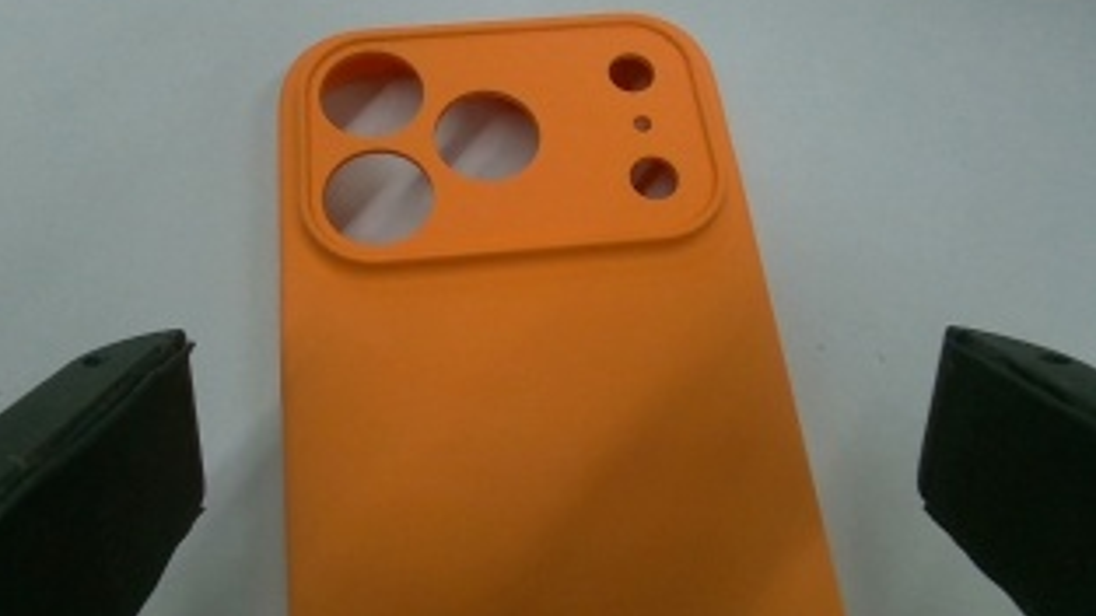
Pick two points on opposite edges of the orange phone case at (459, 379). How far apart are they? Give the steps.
Real size ≈ 7.4 cm
Edges: (283, 384), (784, 371)
Size in the image = sqrt((784 - 283)^2 + (384 - 371)^2) = 501 px
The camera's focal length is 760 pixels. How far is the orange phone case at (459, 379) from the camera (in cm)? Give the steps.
Distance = focal length * real size / size in the image = 760 * 7.4 / 501 = 11.2 cm
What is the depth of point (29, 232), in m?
0.129
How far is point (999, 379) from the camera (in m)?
0.078
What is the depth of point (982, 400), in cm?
8.1
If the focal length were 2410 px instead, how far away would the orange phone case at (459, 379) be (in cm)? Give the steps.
Distance = focal length * real size / size in the image = 2410 * 7.4 / 501 = 35.6 cm
